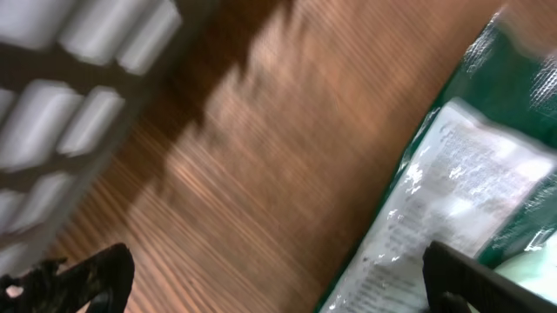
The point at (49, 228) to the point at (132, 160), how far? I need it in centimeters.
~5.8 centimeters

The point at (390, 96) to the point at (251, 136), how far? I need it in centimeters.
~7.3 centimeters

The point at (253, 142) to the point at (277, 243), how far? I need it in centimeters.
~5.6 centimeters

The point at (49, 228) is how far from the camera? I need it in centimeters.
~15.2 centimeters

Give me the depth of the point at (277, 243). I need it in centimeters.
~15.3 centimeters

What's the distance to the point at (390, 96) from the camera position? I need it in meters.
~0.142 meters

